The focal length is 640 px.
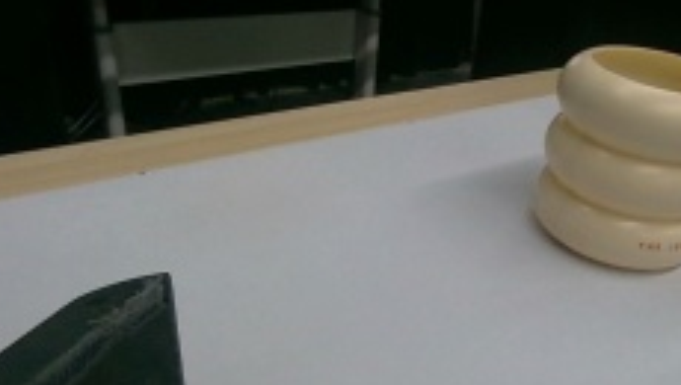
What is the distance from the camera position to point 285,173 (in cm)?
41.2

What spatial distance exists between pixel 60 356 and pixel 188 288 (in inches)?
9.52

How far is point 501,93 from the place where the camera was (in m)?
0.628

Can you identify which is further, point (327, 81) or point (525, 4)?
point (327, 81)

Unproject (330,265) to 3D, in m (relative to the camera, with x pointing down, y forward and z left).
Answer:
(0.037, 0.328, 0.005)

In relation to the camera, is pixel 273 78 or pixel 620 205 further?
pixel 273 78

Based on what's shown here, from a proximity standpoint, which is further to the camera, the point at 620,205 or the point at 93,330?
the point at 620,205

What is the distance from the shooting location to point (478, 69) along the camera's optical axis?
185.5 cm

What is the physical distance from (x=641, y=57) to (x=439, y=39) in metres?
1.892

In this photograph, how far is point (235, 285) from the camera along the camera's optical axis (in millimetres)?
309

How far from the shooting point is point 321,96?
89.70 inches

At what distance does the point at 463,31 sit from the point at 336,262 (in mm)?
2018

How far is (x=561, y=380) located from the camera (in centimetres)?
26.0

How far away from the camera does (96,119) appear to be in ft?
5.682

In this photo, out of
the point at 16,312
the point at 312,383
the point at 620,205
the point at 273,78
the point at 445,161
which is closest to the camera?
the point at 312,383

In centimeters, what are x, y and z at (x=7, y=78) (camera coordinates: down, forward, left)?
(-21.2, 135.8, 62.7)

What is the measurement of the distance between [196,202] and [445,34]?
6.372 ft

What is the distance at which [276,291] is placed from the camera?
0.306 meters

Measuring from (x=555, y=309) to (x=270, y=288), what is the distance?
0.138 metres

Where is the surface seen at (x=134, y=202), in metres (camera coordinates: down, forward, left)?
(0.007, 0.370, 0.110)

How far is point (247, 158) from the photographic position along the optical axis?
1.393 feet

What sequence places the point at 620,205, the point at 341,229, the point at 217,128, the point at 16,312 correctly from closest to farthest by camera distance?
the point at 16,312 → the point at 620,205 → the point at 341,229 → the point at 217,128
